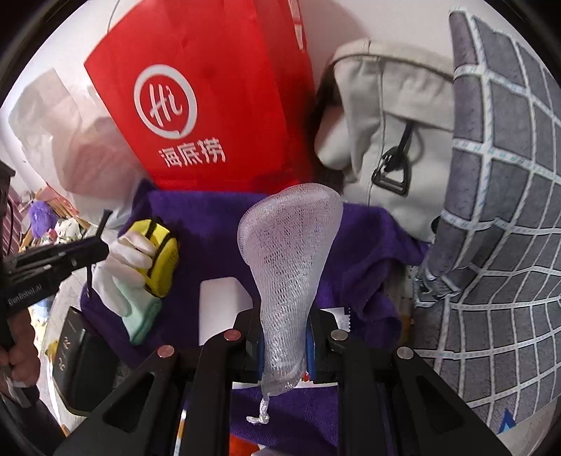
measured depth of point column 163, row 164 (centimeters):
23.0
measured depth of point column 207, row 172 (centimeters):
22.0
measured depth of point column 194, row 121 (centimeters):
16.6
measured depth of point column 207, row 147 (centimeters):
19.0
